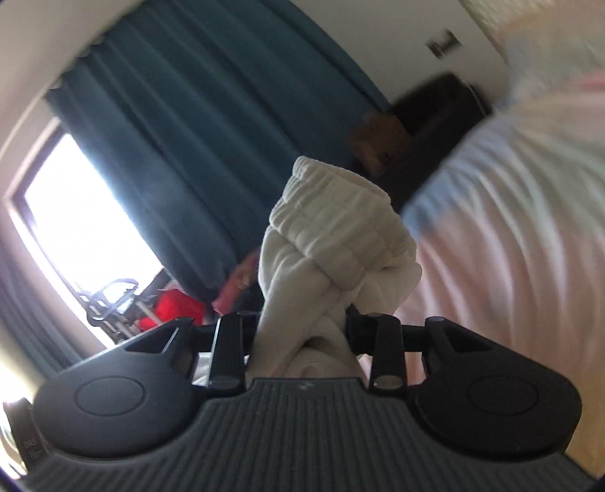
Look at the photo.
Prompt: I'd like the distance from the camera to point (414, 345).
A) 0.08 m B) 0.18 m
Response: A)

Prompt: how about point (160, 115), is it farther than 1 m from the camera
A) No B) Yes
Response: B)

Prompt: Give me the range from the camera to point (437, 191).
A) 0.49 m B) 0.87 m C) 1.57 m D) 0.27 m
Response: A)

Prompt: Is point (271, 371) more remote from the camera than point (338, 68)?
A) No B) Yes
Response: A)

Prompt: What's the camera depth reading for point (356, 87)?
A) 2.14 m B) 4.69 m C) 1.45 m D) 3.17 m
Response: C)

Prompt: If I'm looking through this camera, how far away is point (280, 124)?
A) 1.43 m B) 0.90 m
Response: A)

